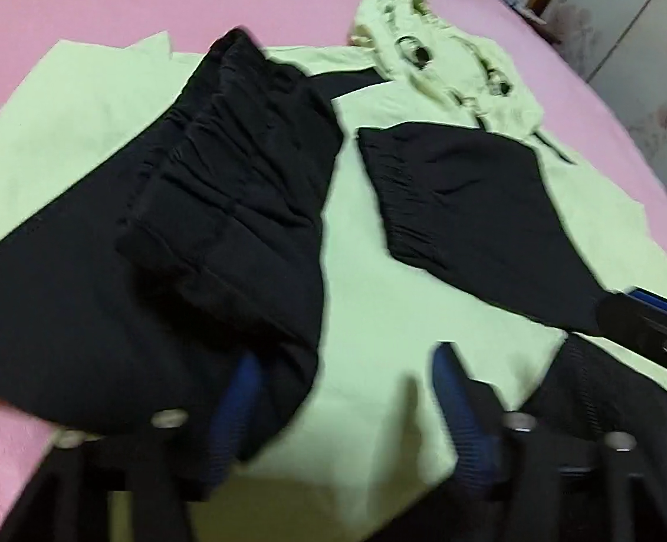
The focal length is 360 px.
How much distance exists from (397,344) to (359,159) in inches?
4.35

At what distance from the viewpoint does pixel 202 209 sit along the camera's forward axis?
10.1cm

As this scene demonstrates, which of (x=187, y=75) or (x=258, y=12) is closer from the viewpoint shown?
(x=187, y=75)

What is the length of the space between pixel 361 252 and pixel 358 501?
0.350ft

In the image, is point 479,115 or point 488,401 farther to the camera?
point 479,115

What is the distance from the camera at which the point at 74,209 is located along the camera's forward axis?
12.0 centimetres

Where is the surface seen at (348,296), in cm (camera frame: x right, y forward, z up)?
(0.6, 15.0, -1.1)

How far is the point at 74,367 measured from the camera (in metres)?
0.091

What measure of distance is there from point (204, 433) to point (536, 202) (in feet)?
0.868

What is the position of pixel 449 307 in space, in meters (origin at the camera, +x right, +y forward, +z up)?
(0.055, 0.166, -0.018)

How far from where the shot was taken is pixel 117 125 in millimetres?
155

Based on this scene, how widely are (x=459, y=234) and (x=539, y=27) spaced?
68.65 inches

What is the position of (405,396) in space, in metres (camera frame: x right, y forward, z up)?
(0.028, 0.133, -0.049)

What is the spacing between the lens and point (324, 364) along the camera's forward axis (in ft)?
0.425

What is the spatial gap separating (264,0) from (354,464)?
449 millimetres

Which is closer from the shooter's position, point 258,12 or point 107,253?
point 107,253

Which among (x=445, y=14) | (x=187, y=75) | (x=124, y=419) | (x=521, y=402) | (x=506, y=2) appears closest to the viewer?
(x=124, y=419)

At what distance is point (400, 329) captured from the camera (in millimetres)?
149

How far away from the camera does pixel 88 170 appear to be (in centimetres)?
13.4

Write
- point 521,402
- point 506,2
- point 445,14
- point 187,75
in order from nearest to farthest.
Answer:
1. point 521,402
2. point 187,75
3. point 445,14
4. point 506,2

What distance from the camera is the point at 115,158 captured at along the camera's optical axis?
0.140 metres

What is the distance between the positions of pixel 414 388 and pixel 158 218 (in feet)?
0.362

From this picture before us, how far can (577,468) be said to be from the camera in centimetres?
5.5
